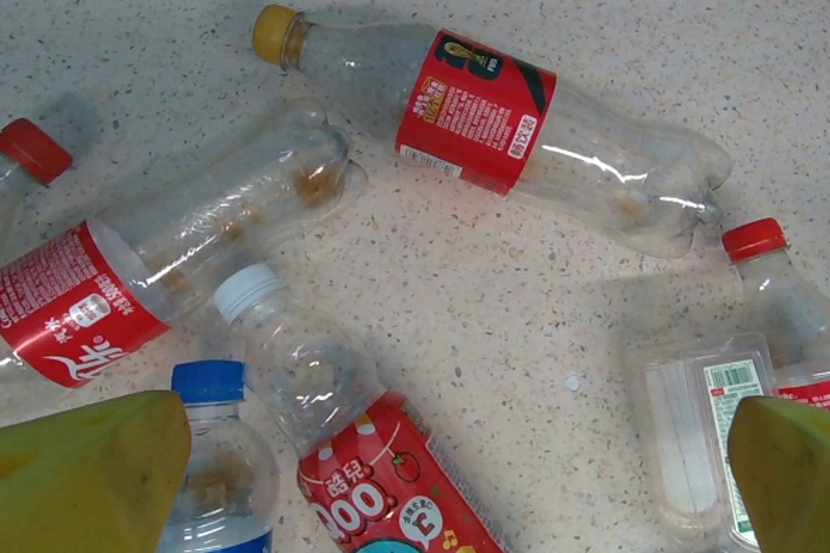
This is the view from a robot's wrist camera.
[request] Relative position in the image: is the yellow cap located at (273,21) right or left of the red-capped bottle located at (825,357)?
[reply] Left.
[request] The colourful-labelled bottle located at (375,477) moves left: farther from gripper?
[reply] Yep.
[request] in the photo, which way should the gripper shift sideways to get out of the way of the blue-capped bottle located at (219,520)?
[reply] Right.
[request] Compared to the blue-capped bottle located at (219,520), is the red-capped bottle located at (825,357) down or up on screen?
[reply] Up.
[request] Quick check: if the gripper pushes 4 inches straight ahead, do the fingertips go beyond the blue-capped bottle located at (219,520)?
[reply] Yep.
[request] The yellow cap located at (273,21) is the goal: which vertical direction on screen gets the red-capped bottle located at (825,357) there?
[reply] Up.
